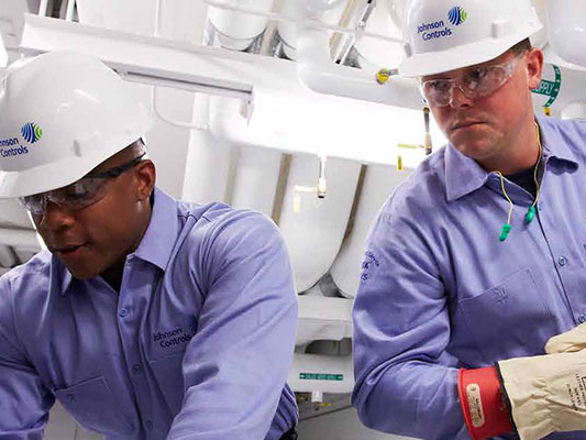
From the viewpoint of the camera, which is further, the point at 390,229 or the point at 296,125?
the point at 296,125

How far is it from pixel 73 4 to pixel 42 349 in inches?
58.6

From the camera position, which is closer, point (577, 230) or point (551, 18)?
point (577, 230)

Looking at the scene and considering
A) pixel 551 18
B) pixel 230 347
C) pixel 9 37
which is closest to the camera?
pixel 230 347

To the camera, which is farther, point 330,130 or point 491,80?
point 330,130

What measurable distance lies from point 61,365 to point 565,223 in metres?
0.96

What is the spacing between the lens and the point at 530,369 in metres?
1.06

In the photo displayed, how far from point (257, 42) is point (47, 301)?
48.6 inches

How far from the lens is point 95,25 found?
2.01 m

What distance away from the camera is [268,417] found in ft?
3.46

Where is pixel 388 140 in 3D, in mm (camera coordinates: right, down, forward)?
(289, -241, 2070)

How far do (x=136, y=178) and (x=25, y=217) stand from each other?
9.02 feet

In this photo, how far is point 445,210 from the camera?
127 centimetres

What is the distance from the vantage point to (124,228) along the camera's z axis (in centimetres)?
121

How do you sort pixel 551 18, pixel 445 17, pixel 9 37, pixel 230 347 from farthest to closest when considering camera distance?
pixel 9 37 > pixel 551 18 > pixel 445 17 > pixel 230 347

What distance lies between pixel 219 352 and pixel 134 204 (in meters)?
0.34

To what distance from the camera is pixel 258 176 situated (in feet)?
8.69

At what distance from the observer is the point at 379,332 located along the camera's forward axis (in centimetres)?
121

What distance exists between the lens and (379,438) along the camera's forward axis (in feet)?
16.1

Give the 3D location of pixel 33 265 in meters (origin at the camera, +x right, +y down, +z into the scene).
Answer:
(-0.52, 0.09, 1.36)

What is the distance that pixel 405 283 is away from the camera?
1.21m

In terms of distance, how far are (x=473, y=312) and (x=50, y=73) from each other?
33.4 inches

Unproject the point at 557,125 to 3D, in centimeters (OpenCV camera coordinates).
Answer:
(54, -19, 138)
